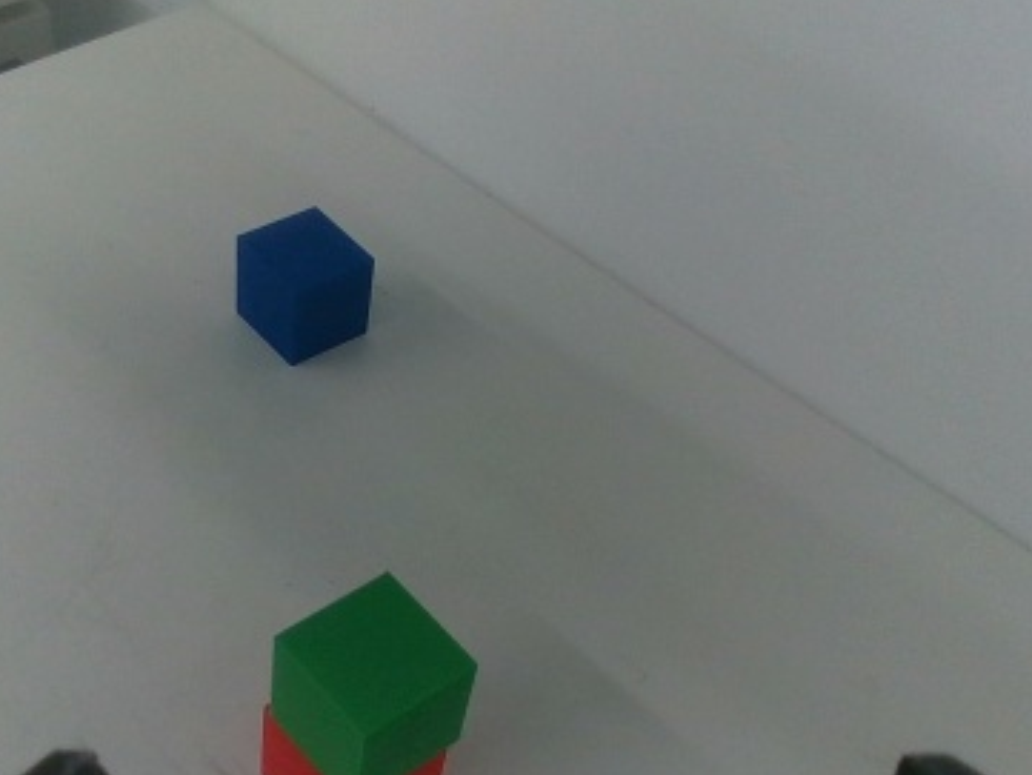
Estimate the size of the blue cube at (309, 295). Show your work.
Physical size: about 6.9 cm
Edges: (276, 221), (332, 347)
Size in pixels = sqrt((332 - 276)^2 + (347 - 221)^2) = 138 px
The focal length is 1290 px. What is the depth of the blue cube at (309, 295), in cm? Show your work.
Depth = focal length * physical size / size in pixels = 1290 * 6.9 / 138 = 64.5 cm
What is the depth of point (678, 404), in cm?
68.5
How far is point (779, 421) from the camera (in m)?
0.686
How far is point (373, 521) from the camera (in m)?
0.600
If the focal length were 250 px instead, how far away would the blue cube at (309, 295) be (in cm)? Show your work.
Depth = focal length * physical size / size in pixels = 250 * 6.9 / 138 = 12.5 cm
